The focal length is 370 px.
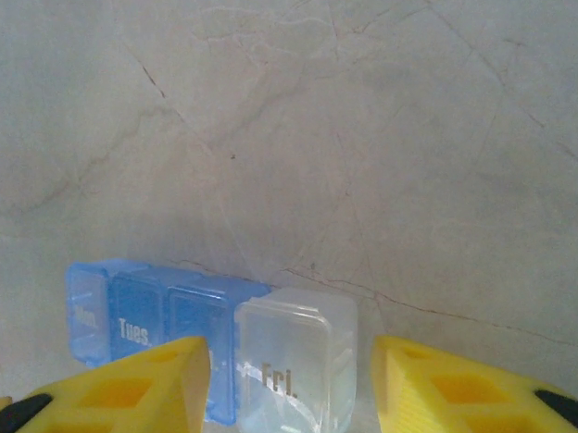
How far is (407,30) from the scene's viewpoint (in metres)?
0.093

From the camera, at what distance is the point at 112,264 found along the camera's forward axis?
145 millimetres

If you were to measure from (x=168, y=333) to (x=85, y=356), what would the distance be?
0.051 meters

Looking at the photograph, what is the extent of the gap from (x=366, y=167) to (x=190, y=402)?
7.2 cm

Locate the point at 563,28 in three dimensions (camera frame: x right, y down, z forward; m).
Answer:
(0.058, -0.040, 0.077)

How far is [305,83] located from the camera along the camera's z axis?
4.25 inches

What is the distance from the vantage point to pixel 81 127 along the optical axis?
0.546 feet

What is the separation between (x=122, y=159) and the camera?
15.4 centimetres

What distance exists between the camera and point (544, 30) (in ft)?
0.259

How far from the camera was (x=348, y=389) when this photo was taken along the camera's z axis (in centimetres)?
10.2

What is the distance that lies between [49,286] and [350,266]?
0.174m

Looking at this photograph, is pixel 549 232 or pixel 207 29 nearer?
pixel 549 232

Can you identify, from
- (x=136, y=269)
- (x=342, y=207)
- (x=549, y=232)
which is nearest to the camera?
(x=549, y=232)

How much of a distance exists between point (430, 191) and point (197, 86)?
8.7 centimetres

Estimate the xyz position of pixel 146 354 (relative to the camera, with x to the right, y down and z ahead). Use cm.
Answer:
(-3.1, 3.0, 7.8)

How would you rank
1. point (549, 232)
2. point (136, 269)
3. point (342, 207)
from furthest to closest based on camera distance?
point (136, 269) → point (342, 207) → point (549, 232)

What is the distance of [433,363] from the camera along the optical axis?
7.3 centimetres

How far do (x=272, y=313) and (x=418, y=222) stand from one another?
44mm

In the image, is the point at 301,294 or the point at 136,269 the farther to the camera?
the point at 136,269

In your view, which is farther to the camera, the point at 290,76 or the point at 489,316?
the point at 290,76

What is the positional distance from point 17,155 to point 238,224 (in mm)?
160

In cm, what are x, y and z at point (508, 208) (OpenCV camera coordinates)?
(5.1, -0.2, 8.5)

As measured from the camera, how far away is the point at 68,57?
168 mm
